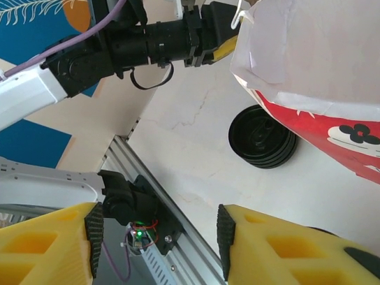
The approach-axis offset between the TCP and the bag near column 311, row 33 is 19.0 cm.
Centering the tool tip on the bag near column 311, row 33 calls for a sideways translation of 13.9 cm right.
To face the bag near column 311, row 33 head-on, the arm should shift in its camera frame up.
